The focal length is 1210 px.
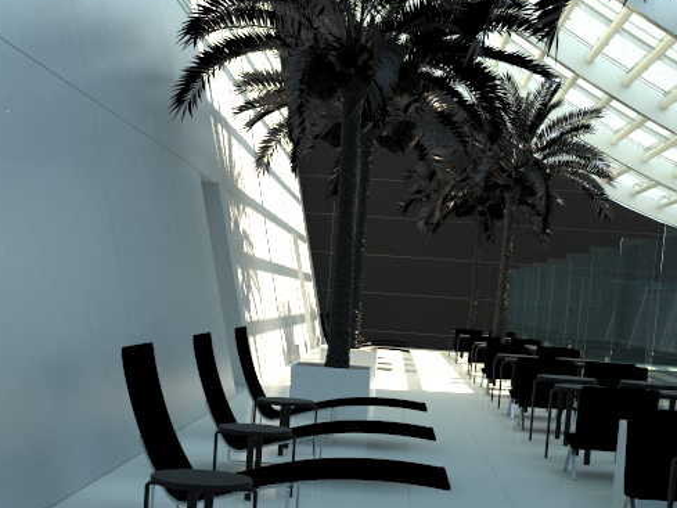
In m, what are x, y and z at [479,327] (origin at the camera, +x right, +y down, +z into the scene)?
(4.66, 2.45, 40.12)

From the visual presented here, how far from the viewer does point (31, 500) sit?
24.9ft

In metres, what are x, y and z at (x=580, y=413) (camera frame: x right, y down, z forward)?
(2.22, 1.46, 11.02)

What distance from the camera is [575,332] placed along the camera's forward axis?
2340cm

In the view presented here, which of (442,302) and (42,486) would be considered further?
(442,302)

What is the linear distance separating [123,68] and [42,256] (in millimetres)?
4912

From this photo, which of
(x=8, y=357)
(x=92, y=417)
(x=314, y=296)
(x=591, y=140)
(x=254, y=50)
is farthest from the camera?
(x=314, y=296)

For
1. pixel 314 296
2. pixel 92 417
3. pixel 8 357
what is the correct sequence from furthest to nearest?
pixel 314 296 → pixel 92 417 → pixel 8 357

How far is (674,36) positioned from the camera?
21.6 m

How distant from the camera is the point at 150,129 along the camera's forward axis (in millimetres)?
14370

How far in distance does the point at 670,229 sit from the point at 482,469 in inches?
201

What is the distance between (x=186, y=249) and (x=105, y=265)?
4528 millimetres

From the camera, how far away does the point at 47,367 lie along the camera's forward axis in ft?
28.0

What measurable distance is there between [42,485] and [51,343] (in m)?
1.23

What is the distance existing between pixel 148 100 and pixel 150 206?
1691mm

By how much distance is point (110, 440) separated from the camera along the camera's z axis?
9.87 meters

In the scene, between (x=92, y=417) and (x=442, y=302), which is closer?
(x=92, y=417)

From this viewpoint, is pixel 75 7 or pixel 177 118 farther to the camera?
pixel 177 118

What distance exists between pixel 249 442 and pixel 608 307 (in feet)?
42.5

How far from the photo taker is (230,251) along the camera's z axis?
19.8m

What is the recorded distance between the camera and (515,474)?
36.5 ft

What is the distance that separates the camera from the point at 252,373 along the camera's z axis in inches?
513

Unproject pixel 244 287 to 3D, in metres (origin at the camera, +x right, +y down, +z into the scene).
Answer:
(-1.61, 0.58, 20.80)
